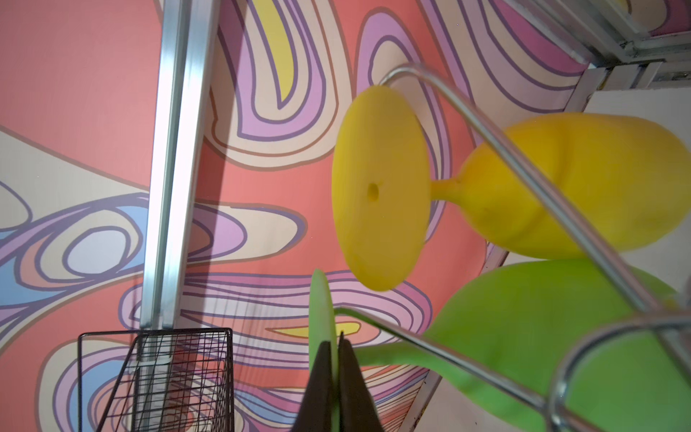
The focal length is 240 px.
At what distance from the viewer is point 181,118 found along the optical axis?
19.2 cm

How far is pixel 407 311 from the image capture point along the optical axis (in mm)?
414

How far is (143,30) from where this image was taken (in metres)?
0.20

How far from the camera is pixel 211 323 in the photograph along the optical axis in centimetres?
32.0

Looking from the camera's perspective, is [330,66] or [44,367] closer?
[330,66]

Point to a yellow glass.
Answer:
(579, 179)

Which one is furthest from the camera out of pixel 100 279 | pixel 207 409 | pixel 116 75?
pixel 207 409

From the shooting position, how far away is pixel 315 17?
226 millimetres

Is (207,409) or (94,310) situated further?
(207,409)

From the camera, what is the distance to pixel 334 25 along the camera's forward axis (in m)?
0.23

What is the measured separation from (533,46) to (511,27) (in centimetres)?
4.4

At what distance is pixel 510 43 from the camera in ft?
0.95

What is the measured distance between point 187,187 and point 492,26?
1.189ft

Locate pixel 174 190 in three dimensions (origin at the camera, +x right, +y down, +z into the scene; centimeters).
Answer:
(-13.5, -2.1, 20.8)

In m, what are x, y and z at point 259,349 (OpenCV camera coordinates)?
(-0.106, 0.184, 0.359)

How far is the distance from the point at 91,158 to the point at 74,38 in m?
0.09

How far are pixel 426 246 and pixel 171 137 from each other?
1.124ft

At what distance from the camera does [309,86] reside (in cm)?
24.7

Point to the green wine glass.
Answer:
[524, 337]
